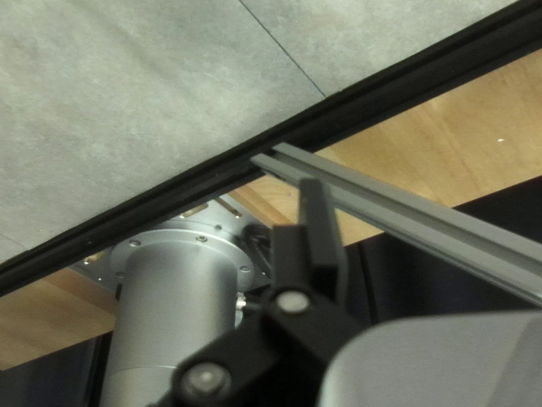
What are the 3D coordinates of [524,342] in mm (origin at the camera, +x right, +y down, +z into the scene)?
(34, 19, 81)

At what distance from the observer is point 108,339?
99.7 cm

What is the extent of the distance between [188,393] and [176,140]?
299 millimetres

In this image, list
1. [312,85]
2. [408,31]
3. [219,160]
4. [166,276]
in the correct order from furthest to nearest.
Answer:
[166,276], [219,160], [312,85], [408,31]

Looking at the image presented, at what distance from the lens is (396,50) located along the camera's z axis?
1.063ft

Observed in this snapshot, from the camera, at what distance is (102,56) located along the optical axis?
0.330 metres

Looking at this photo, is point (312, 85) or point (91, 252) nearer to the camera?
point (312, 85)

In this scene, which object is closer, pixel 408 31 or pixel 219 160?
pixel 408 31

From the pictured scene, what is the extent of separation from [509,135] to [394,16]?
12.1cm

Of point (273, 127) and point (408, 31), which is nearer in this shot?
point (408, 31)

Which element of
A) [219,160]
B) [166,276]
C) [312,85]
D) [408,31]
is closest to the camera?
[408,31]

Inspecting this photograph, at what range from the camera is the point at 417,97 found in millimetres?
332

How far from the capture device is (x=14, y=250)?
0.497 m

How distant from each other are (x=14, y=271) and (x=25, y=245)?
2.9 cm

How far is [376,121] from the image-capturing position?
34.2 cm

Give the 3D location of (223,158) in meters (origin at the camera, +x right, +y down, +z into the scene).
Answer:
(-0.033, -0.031, 0.392)

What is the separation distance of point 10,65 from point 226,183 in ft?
0.502

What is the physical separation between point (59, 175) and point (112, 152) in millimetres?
51

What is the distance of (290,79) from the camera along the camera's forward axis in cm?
34.1

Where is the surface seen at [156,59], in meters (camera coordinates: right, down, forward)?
(-0.067, -0.084, 0.332)

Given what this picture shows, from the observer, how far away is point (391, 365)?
0.078m

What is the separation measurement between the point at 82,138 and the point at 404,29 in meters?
0.218

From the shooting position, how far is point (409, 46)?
0.322 m
